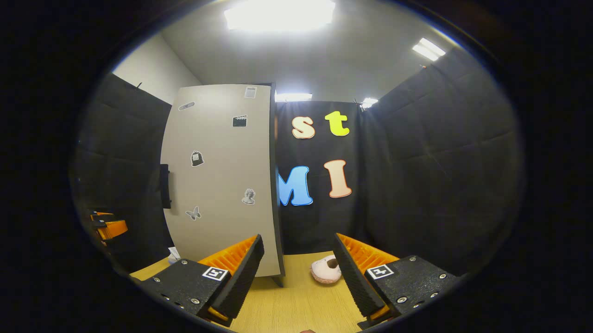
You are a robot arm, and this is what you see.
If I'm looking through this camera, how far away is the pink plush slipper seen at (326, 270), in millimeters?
The depth is 437 millimeters.
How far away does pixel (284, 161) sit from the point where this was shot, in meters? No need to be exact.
That's 0.94 meters.
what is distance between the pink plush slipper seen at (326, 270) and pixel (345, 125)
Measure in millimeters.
Roughly 1047 millimeters.
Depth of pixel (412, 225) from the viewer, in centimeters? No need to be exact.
Maybe 51 centimeters.
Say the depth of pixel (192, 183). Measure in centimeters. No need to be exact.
Somewhere near 32 centimeters.
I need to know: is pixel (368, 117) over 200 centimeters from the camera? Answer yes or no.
No.
